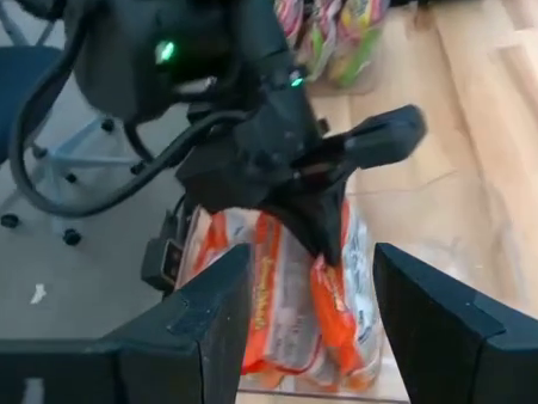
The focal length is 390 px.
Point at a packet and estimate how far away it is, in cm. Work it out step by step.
Position in the image: (362, 14)
Edges: (336, 24), (380, 36)
Span in pixels = sqrt((380 - 336)^2 + (36 - 24)^2) = 46 px
True span: about 5.8 cm
Depth = focal length * true span / span in pixels = 390 * 5.8 / 46 = 49.2 cm
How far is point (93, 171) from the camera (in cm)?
175.1
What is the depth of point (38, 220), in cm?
166.1
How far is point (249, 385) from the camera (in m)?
0.358
